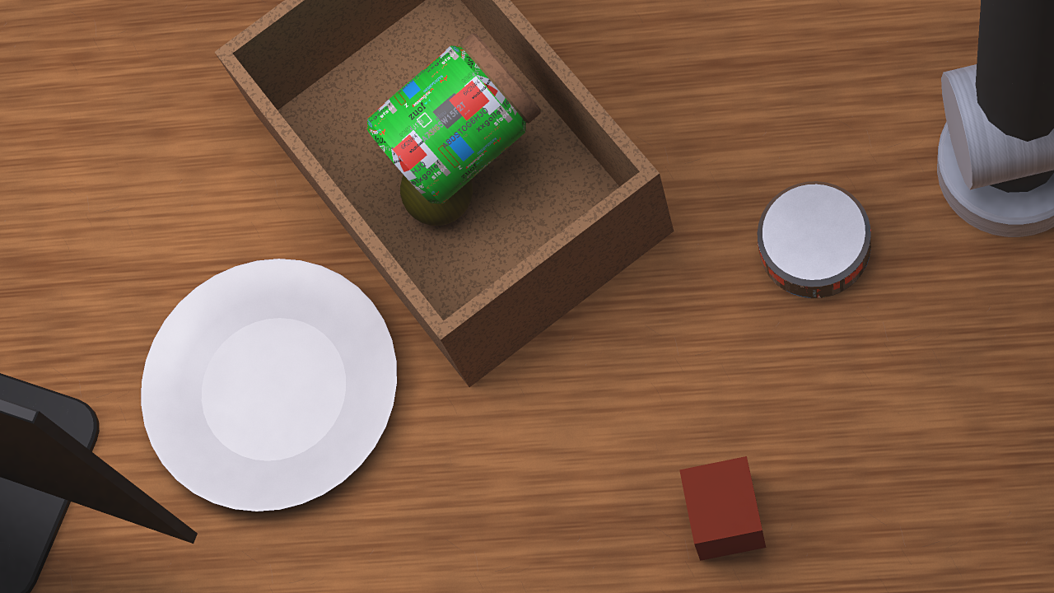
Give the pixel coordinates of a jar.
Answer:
(452, 119)

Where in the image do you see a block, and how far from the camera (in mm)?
[722, 508], 1573 mm

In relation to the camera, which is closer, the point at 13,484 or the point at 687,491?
the point at 687,491

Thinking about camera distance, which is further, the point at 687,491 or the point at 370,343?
the point at 370,343

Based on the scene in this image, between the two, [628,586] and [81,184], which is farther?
[81,184]

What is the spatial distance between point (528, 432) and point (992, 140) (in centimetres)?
41.0

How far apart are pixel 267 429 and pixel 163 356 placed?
0.336 ft

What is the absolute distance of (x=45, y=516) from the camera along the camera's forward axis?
169.8 cm

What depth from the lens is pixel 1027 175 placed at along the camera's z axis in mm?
1589

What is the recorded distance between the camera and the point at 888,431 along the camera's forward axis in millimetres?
1631

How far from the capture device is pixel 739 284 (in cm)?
168.5

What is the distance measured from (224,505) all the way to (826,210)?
0.508m

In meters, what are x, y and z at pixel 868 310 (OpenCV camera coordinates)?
(0.258, 0.011, 1.663)

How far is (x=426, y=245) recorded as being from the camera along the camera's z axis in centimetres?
173.2

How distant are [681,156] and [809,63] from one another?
12.7 cm

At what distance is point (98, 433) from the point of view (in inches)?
67.79

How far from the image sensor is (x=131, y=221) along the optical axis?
1781 mm

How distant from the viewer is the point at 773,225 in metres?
1.660

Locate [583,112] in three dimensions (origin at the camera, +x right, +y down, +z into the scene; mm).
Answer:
(42, -137, 1641)
